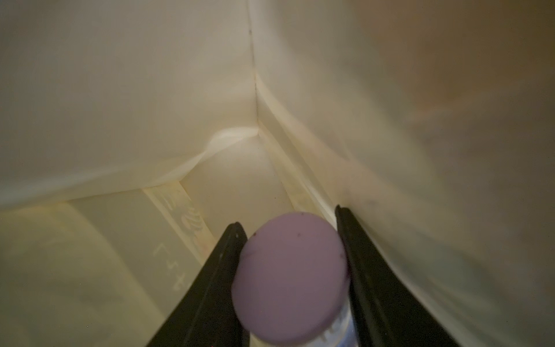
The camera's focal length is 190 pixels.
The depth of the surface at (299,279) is 7.4 cm.
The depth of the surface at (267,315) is 6.9 cm.
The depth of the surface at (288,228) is 8.6 cm.
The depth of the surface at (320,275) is 7.4 cm.
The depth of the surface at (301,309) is 6.9 cm.
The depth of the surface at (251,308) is 7.1 cm.
